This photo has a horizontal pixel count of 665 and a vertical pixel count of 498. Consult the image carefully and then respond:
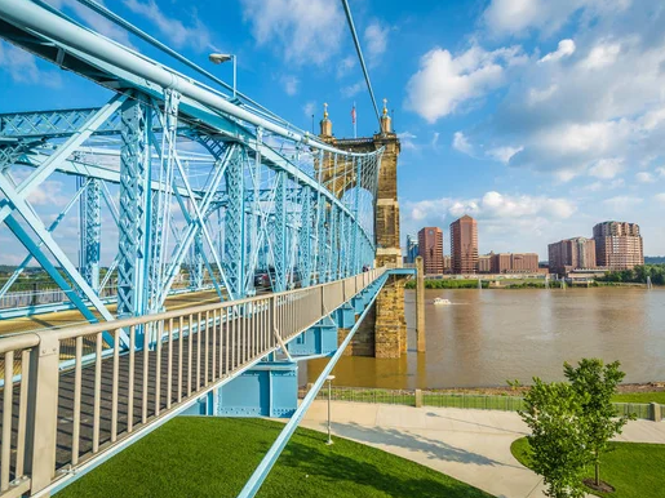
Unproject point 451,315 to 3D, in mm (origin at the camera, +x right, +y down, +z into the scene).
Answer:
(13555, 7548, 44457)

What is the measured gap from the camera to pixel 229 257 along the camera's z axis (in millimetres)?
7917

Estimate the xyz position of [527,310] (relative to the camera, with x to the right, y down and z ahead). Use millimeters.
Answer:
(23209, 7276, 46051)

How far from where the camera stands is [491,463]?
37.1 feet

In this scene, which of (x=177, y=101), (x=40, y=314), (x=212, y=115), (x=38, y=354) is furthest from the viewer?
(x=40, y=314)

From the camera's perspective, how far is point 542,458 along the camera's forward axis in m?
8.92

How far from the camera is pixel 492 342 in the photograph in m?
28.3

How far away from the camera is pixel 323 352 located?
7.83 meters

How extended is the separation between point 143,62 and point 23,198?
2.07m

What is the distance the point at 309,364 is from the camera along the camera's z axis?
1030 inches

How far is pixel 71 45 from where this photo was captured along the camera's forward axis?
419 centimetres

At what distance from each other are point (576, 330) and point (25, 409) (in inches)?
1463

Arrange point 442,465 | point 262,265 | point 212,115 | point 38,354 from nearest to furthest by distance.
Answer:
point 38,354
point 212,115
point 442,465
point 262,265

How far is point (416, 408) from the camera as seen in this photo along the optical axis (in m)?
15.5

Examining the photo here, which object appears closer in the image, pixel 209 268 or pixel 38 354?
pixel 38 354

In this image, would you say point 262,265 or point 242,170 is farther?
point 262,265

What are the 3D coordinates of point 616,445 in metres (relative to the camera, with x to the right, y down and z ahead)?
(8.93, 6.18, 12.07)

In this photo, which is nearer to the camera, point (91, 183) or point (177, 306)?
point (177, 306)

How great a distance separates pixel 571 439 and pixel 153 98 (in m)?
10.5

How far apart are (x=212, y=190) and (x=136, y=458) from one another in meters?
8.79

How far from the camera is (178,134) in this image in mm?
7588

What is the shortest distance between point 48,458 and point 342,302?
26.2 feet

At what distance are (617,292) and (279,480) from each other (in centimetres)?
7993
